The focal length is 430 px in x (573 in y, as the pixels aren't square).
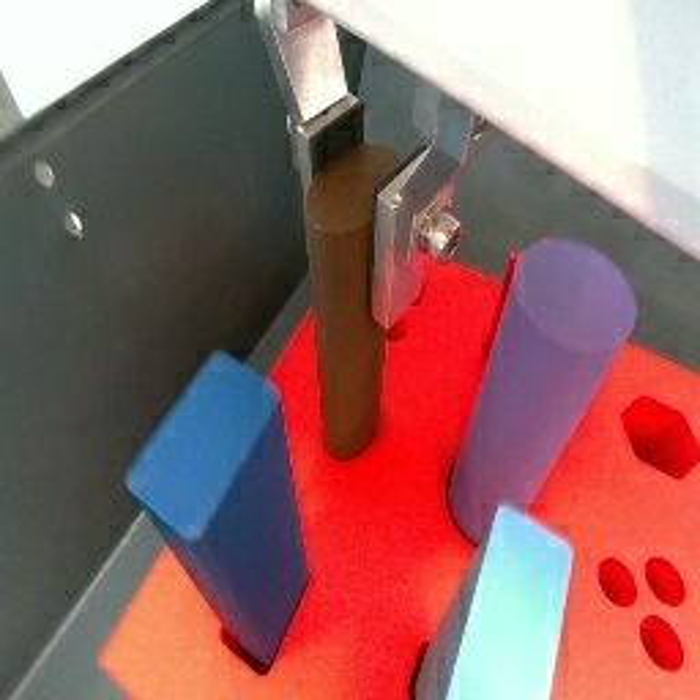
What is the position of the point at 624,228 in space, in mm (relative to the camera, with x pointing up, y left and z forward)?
(60, -185, 277)

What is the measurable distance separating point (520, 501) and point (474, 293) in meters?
0.12

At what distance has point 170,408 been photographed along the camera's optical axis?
0.26 metres

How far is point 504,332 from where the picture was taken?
5.26 inches

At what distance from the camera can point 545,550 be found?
86mm

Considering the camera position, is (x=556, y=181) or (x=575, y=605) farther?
(x=556, y=181)

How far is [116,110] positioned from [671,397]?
301mm

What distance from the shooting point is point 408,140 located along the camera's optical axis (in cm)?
33.2

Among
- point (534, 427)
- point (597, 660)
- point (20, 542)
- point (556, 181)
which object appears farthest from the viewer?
point (556, 181)

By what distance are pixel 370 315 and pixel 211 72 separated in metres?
0.17

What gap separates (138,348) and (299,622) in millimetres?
140

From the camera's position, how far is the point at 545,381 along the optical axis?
0.404 feet

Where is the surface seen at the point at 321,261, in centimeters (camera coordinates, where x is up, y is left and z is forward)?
(1.9, 0.6, 12.4)

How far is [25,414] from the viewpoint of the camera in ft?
0.63

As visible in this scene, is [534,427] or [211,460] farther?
[534,427]

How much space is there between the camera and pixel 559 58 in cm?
6.8

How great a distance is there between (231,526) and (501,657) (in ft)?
0.20

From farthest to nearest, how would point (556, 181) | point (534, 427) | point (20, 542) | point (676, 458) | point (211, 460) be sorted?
point (556, 181)
point (676, 458)
point (20, 542)
point (534, 427)
point (211, 460)

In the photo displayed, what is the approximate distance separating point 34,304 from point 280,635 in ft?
0.50

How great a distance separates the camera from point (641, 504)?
0.20 meters

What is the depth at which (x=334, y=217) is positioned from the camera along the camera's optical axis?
0.389 feet

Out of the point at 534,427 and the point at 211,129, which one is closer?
the point at 534,427

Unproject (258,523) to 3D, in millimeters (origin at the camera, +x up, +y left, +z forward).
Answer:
(-35, 22, 113)
